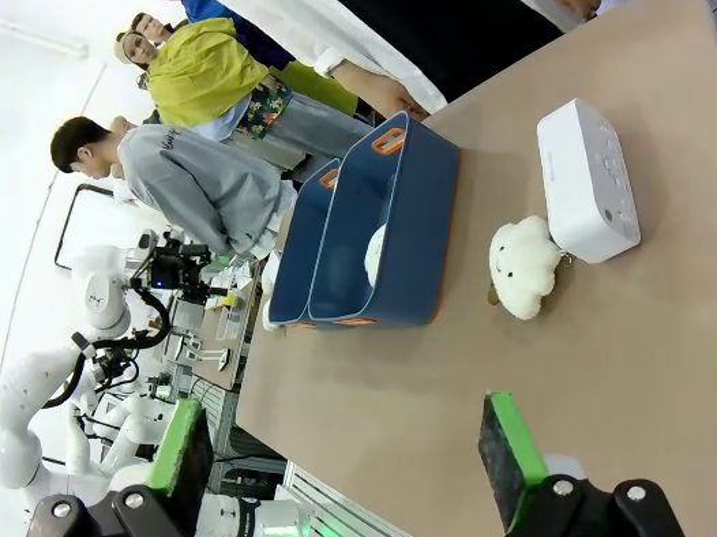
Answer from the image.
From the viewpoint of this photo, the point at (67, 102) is 4.691 meters away.
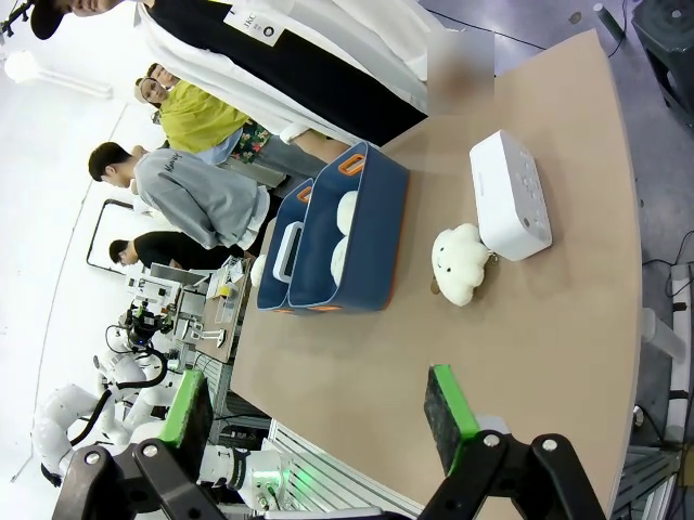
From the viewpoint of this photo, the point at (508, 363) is 0.386 meters away.
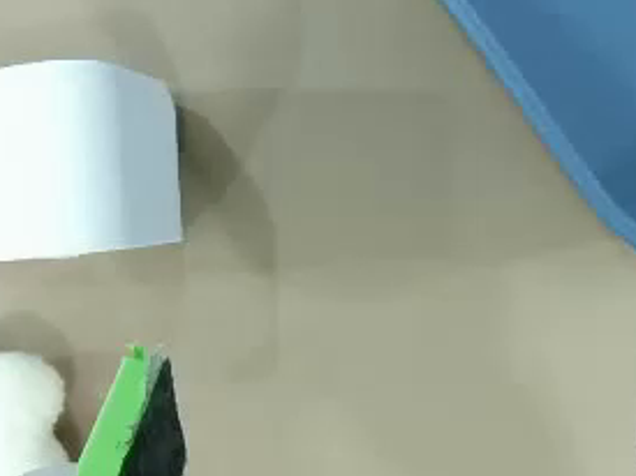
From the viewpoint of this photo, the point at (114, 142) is 0.196 meters away.
